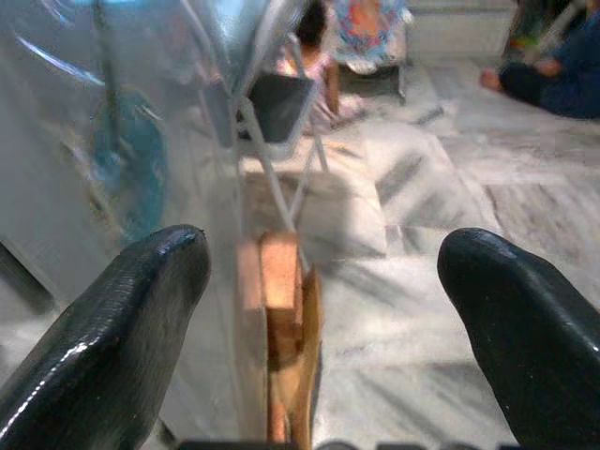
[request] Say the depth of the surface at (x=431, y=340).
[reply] 0.907 m
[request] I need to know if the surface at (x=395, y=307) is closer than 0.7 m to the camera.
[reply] No
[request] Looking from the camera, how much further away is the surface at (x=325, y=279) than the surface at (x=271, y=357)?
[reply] 0.169 m
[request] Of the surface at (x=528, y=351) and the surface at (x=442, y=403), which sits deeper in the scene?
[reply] The surface at (x=442, y=403)
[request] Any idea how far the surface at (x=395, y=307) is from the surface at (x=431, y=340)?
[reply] 0.116 m
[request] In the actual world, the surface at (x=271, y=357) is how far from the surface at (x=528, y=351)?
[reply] 0.856 m
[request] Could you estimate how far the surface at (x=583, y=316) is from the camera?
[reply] 0.063 m
